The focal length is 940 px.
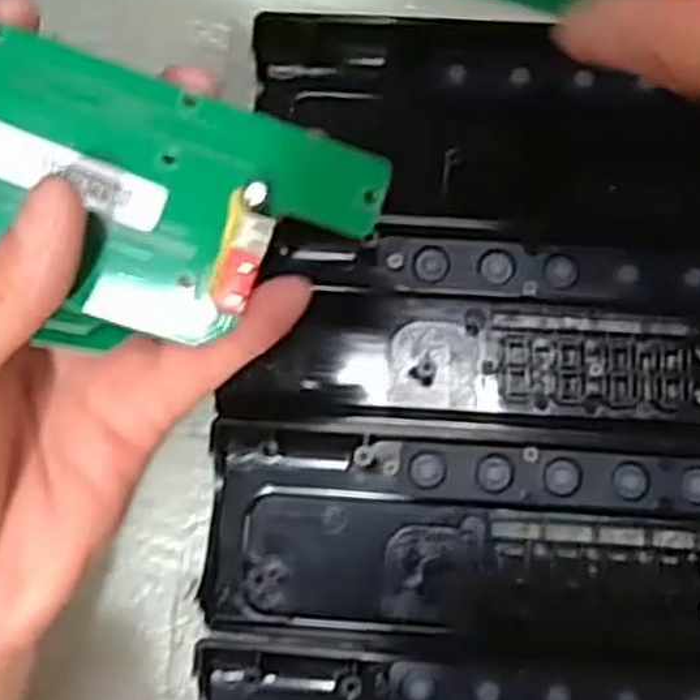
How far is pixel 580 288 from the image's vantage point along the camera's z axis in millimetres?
315

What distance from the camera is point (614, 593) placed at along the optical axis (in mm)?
302

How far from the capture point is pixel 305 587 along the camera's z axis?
0.308 metres

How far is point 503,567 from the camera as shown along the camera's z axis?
306mm

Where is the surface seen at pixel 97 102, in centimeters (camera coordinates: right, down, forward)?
(-5.6, -5.5, 20.9)

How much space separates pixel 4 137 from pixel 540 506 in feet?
0.642

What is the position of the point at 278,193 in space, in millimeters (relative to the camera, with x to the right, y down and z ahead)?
(-16, -35, 213)

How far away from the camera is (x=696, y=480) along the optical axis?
0.997 feet

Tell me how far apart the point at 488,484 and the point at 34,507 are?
14.8cm

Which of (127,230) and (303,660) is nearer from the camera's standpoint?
(127,230)

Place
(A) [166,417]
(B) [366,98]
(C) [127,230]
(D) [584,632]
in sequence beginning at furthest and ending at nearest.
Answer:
(B) [366,98] > (D) [584,632] > (A) [166,417] > (C) [127,230]

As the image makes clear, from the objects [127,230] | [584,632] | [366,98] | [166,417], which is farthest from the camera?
[366,98]

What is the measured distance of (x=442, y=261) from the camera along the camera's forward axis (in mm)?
319

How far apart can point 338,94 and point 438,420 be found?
119mm

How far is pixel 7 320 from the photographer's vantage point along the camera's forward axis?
189 millimetres

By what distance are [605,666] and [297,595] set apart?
3.96 inches

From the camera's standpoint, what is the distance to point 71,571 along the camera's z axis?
22.3 cm

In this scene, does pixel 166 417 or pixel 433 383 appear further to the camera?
pixel 433 383

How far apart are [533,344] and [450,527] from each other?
0.216 feet

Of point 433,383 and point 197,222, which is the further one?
point 433,383

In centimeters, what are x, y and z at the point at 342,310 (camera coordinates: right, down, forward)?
(-0.2, -1.3, 31.9)

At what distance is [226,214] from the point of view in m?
0.211

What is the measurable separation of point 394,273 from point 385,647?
0.122 metres
